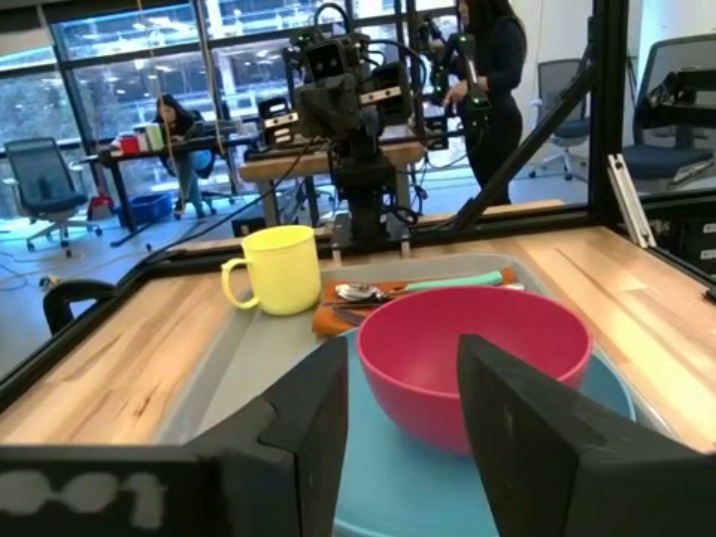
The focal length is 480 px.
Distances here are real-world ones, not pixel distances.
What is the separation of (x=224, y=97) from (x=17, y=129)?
6.872 feet

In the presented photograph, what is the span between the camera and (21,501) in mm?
36

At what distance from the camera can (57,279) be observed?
3.773 metres

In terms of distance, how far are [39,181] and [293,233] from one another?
4799 mm

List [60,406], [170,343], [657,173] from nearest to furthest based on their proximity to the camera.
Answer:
[60,406], [170,343], [657,173]

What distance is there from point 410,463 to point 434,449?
29 millimetres

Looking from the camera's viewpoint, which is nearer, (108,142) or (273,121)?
(273,121)

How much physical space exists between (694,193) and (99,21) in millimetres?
5047

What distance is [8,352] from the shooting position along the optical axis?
2648 mm

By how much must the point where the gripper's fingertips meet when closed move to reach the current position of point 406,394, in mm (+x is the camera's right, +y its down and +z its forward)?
(17, 53, 171)

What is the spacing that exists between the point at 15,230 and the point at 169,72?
7.435ft

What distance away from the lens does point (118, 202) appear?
4.688 meters

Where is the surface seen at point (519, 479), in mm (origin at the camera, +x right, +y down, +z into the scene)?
(25, 33, 74)

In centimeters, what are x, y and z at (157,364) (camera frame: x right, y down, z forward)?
(-21.3, 10.2, 51.2)

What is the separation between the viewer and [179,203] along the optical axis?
4548 mm

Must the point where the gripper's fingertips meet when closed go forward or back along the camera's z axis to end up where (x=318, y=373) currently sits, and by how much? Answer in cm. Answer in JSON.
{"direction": "back", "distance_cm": 2.5}

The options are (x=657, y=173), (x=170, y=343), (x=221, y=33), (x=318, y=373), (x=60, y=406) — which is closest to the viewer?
(x=318, y=373)

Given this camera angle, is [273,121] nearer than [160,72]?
Yes

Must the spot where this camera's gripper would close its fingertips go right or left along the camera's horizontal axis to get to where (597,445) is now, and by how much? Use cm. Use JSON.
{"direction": "right", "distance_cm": 1.9}

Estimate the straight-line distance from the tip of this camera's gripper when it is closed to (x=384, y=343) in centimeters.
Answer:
28.8

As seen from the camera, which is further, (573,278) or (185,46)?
(185,46)

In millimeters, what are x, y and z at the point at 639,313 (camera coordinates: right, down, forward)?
(283, 46, 480)

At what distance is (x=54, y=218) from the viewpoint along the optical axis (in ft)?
14.880

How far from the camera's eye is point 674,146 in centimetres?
291.3

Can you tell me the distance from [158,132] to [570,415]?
4719mm

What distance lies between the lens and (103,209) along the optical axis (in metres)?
4.881

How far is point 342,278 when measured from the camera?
0.665 metres
